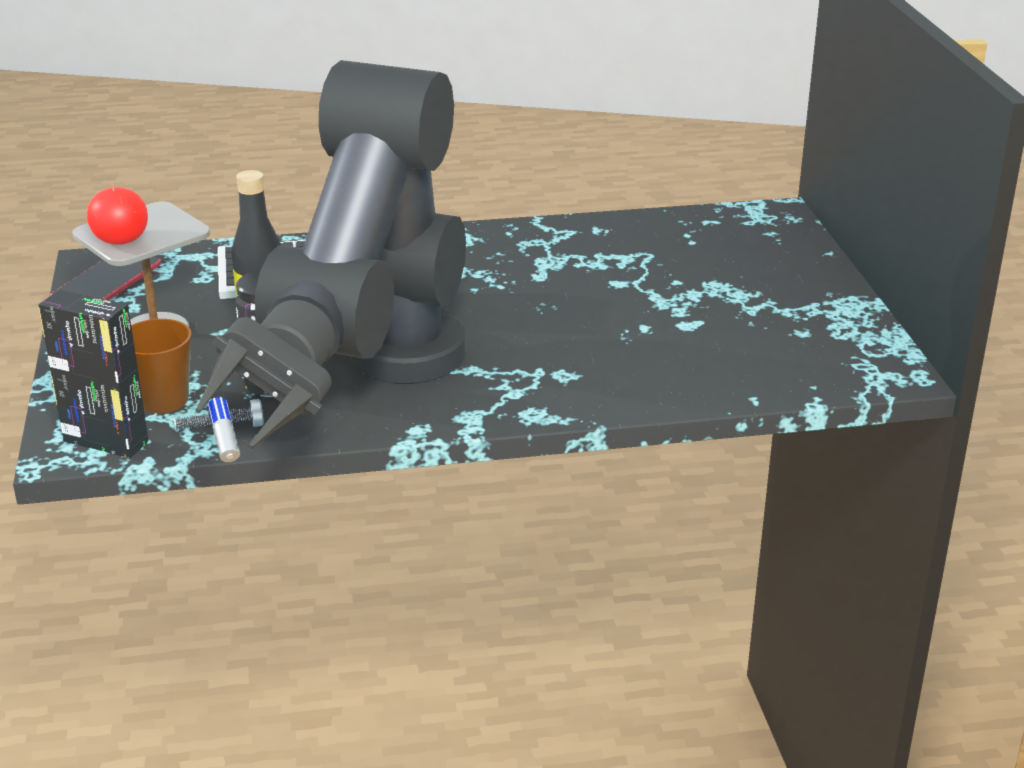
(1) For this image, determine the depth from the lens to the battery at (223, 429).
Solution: The distance between the camera and the battery at (223, 429) comes out to 4.6 feet.
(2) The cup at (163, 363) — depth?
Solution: From the lens, the cup at (163, 363) is about 5.6 feet away.
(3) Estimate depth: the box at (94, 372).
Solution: The estimated depth of the box at (94, 372) from the camera is 5.3 feet.
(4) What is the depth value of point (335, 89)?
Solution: In camera coordinates, point (335, 89) has a depth of 5.3 feet.
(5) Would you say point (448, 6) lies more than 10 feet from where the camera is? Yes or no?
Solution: yes
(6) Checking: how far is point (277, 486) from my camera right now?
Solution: The distance between the lens and point (277, 486) is 10.7 feet.
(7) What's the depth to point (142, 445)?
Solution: In this image, the depth of point (142, 445) is roughly 5.5 feet.
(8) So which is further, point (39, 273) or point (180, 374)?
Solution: Between point (39, 273) and point (180, 374), the more distant from the lens is point (39, 273).
